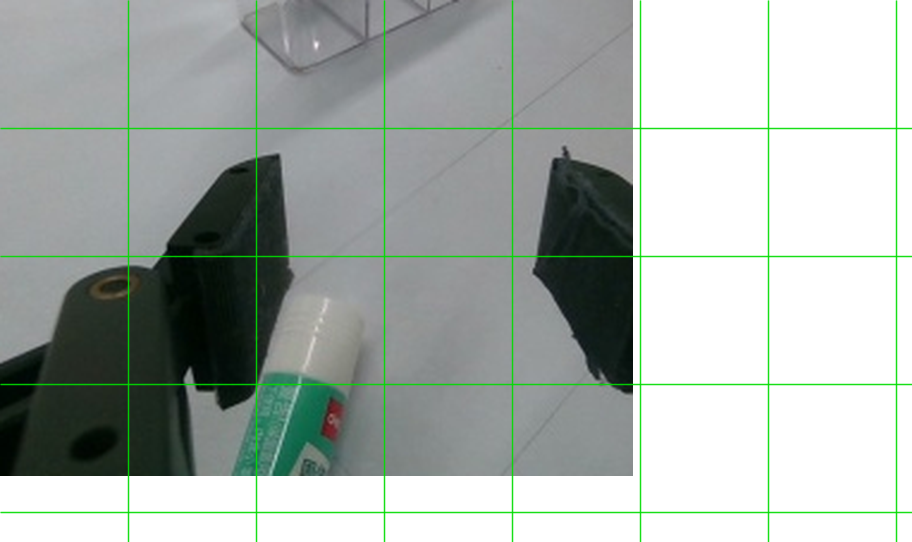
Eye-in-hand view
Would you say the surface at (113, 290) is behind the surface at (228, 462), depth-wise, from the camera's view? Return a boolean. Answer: False
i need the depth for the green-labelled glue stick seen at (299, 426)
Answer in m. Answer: ~0.137 metres.
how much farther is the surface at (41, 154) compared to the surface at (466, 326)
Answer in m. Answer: ~0.061 metres.
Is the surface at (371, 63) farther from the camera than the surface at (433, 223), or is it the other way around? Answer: The surface at (371, 63).
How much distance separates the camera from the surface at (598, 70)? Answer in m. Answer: ~0.243 metres.
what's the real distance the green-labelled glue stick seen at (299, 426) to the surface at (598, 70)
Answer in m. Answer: ~0.223 metres.
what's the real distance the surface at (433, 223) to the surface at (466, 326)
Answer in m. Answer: ~0.044 metres.
